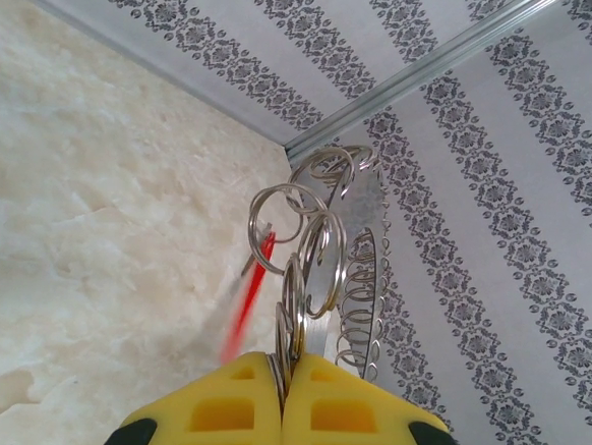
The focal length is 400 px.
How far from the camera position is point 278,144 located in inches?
37.69

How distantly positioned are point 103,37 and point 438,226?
0.651 meters

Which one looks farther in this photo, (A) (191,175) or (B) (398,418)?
(A) (191,175)

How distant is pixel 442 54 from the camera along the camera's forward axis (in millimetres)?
821

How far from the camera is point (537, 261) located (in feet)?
2.276

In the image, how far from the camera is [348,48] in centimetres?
74.7

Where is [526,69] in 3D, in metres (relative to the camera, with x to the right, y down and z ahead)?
(0.423, -0.280, 0.753)

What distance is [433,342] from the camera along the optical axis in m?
0.756

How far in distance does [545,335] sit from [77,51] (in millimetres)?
810

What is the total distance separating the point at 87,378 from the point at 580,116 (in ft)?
2.676

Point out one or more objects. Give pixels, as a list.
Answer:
- keyring [316,251]

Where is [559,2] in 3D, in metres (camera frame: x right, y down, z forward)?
(0.474, -0.395, 0.743)

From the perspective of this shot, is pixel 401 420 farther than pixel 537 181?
No

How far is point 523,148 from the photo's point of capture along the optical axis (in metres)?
0.735

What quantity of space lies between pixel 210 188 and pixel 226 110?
0.233m

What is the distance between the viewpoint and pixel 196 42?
2.056 feet

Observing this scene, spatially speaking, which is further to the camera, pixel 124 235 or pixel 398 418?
pixel 124 235

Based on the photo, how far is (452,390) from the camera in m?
0.726
